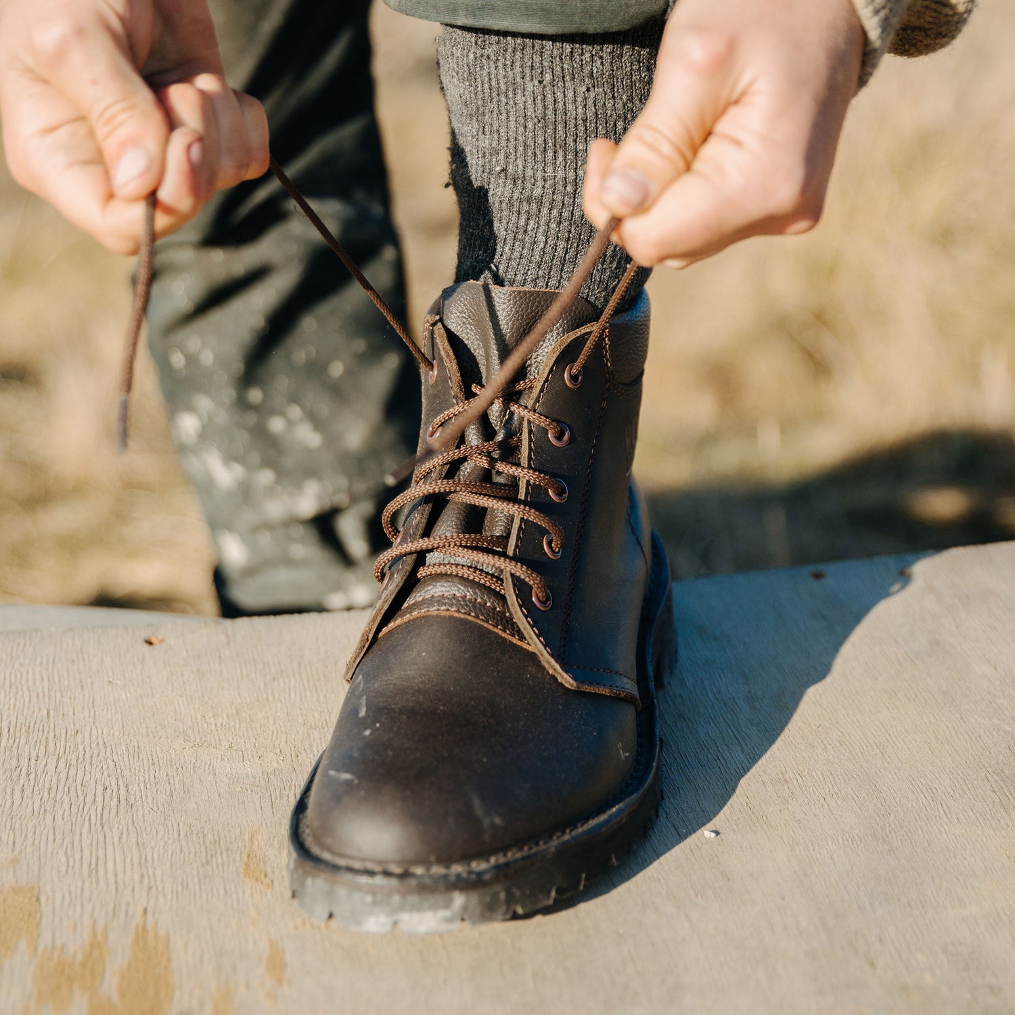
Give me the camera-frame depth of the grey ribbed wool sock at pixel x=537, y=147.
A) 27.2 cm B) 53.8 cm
B
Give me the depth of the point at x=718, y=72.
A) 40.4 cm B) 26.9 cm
A
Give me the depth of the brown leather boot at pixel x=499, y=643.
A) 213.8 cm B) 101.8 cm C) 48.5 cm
C
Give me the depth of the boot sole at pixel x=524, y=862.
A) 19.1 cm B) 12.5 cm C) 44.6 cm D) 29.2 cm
C
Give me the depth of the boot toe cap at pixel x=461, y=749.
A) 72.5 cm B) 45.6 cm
B
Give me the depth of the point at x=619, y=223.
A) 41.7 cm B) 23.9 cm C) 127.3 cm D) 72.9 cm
A
